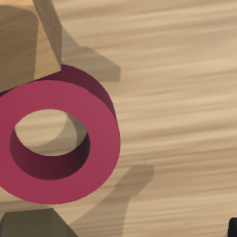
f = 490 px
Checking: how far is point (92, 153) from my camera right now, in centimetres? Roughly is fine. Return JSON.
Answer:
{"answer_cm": 20}
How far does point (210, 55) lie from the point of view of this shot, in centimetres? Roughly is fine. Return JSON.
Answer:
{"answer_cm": 20}
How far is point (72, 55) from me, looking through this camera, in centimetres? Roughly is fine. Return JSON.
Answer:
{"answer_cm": 20}
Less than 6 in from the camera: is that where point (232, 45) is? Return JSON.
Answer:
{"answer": false}
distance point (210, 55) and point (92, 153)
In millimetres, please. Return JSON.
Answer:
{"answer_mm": 62}
